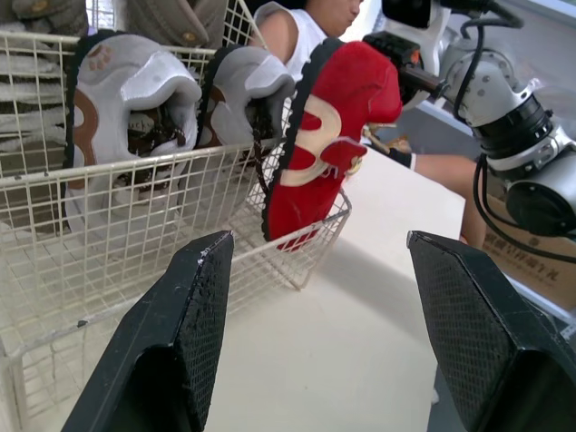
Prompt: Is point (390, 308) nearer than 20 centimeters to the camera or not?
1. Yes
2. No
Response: 2

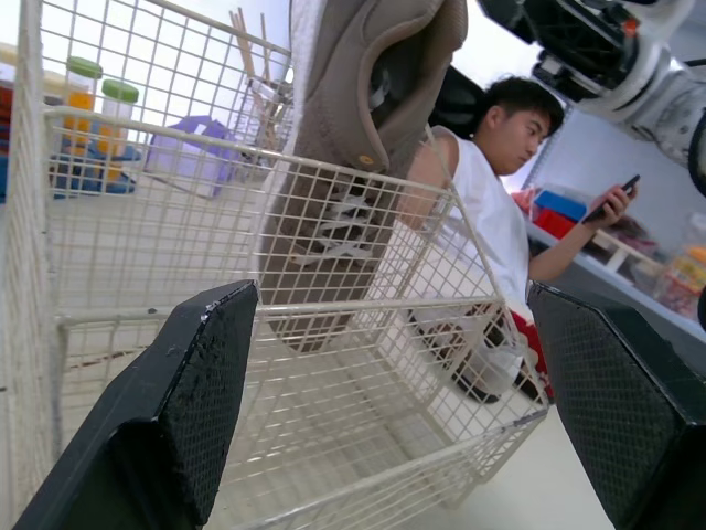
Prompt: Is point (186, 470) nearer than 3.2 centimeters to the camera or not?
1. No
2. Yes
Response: 1

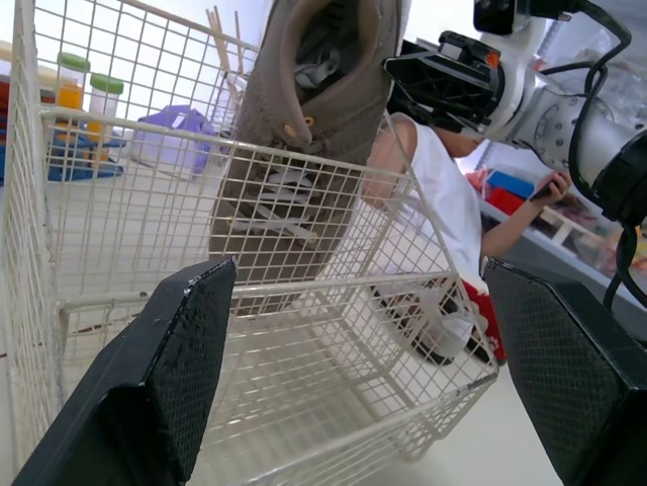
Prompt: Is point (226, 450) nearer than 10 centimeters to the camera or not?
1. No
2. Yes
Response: 1

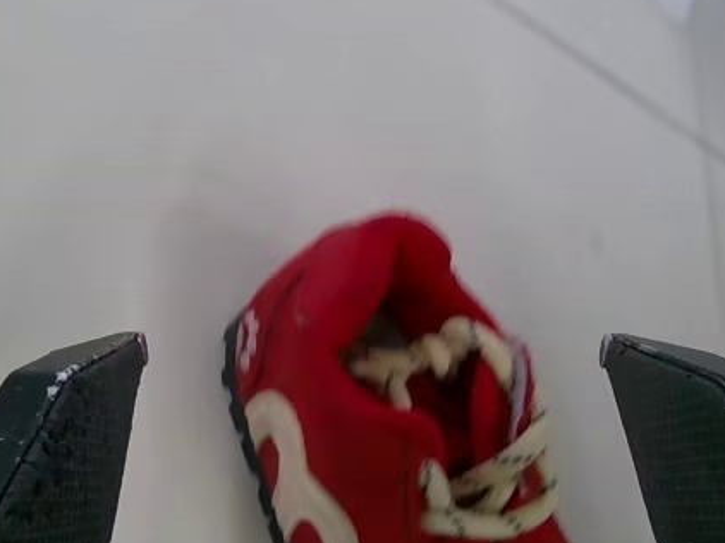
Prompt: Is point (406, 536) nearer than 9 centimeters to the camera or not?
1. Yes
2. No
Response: 2

